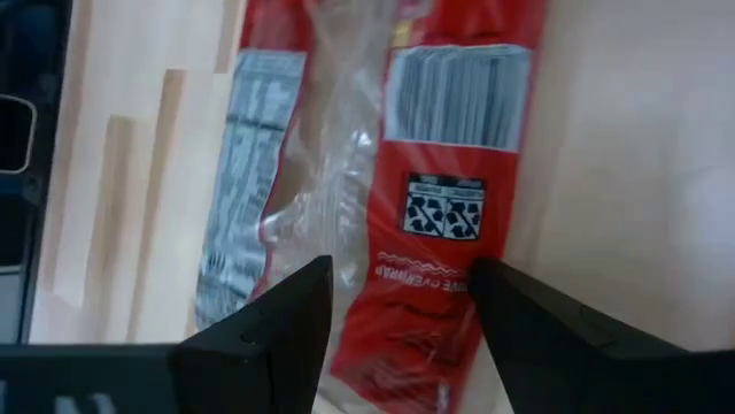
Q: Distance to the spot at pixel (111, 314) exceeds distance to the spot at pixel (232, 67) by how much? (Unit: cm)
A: Approximately 4.0 cm.
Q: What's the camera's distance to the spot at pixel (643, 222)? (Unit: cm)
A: Approximately 8.9 cm.
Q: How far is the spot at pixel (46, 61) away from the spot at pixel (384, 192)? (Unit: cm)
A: Approximately 24.2 cm.
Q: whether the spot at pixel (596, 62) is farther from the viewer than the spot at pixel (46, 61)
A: No.
